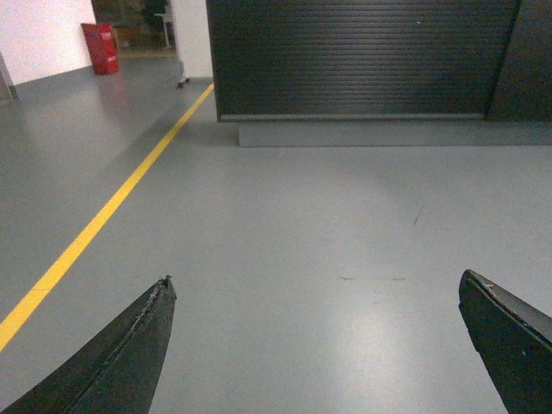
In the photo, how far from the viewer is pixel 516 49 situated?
155.0cm

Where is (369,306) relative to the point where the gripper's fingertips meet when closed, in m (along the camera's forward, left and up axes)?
(0.774, -0.207, -0.212)

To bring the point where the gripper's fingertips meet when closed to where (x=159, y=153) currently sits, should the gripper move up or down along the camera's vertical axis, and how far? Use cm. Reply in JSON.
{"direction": "up", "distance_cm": 34.0}

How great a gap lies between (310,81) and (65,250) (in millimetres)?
1240

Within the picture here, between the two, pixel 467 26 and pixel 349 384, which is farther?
pixel 467 26

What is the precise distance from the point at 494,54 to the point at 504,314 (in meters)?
1.905

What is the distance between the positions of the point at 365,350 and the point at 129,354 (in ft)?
2.549

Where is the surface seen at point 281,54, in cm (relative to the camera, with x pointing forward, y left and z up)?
(159.4, 1.1, 73.6)

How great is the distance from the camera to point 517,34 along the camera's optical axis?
151.9cm

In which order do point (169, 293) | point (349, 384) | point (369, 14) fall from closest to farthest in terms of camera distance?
point (169, 293) < point (349, 384) < point (369, 14)

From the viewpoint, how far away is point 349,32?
153.9 centimetres

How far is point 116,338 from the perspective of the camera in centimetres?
7.5

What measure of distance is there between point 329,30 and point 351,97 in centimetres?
31.2

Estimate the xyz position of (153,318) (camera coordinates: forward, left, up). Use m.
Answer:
(0.085, 0.032, -0.026)

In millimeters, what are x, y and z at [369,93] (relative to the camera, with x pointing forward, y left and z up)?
(1669, -412, 582)

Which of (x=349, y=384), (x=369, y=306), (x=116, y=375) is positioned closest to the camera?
(x=116, y=375)

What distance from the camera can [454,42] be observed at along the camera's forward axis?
5.089 ft

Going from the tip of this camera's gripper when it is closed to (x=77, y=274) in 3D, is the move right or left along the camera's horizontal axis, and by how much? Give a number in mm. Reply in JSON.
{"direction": "left", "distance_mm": 592}

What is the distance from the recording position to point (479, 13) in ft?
4.887

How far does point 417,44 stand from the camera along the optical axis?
5.113 feet

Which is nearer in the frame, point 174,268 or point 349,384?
point 349,384

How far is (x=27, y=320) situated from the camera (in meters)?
0.836

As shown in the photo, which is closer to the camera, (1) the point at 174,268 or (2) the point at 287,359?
(2) the point at 287,359

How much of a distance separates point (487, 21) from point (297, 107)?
0.902 m

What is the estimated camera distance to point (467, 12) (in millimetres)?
1488

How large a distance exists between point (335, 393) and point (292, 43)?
143.9cm

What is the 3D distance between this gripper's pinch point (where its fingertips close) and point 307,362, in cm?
71.2
